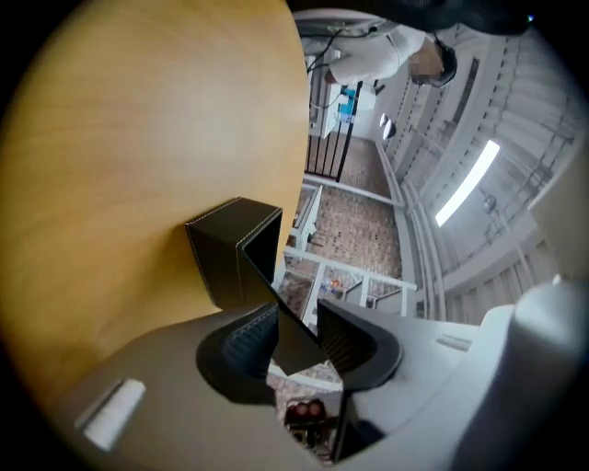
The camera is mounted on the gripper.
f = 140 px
1. Could you work out the distance between the spot at pixel <400, 235> and the box seen at <226, 254>? Report lengths in meters. Tell me briefly.
~3.0 meters
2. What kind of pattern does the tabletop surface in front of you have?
Light wood grain
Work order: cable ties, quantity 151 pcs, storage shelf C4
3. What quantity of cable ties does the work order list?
151 pcs
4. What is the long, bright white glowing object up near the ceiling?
A ceiling light
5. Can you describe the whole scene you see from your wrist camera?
I see a wooden tabletop with a black, open box-like object that has pale stitching along its edges, held at my dark gripper fingers. Beyond the table is an industrial-looking room with a brick-patterned surface, pale railings and a bright ceiling light. A person in a light top is near the upper edge of the view.
